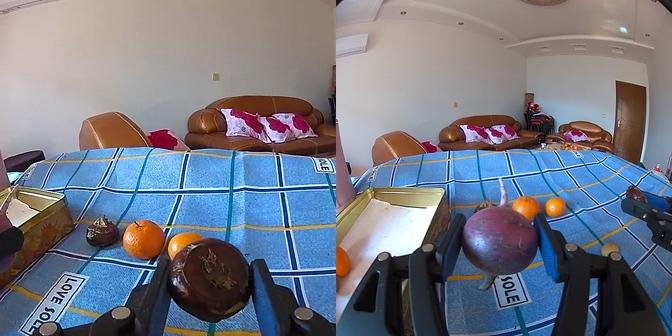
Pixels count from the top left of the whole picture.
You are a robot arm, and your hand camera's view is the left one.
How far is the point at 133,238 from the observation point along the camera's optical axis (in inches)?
10.13

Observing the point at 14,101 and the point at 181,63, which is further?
the point at 181,63

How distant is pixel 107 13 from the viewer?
87.81 inches

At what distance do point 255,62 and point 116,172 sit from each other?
310.9 centimetres

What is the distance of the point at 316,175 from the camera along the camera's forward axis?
334mm

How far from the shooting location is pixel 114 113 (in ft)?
5.389

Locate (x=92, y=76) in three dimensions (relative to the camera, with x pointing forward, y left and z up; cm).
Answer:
(238.5, 80.7, 95.2)

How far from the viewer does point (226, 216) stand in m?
0.321

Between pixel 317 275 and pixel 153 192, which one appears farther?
pixel 153 192

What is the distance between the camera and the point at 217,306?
8.9 centimetres

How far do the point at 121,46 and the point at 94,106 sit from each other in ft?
2.263

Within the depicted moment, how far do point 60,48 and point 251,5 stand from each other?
2.419 m

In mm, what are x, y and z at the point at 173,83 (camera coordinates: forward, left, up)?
(2694, -41, 951)

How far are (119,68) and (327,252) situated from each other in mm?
2617

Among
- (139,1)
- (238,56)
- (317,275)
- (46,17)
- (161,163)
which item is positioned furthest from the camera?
(238,56)

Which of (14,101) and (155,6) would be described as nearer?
(14,101)

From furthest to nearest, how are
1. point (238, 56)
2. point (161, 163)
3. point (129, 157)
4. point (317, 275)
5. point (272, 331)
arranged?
1. point (238, 56)
2. point (129, 157)
3. point (161, 163)
4. point (317, 275)
5. point (272, 331)

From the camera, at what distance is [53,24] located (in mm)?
2073

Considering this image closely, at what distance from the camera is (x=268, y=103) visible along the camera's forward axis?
285.2 cm

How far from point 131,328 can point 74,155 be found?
1.662 feet

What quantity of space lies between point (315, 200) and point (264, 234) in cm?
10.0

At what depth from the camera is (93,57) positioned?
2.334 metres

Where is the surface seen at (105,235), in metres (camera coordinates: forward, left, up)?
(0.292, 0.079, -0.080)
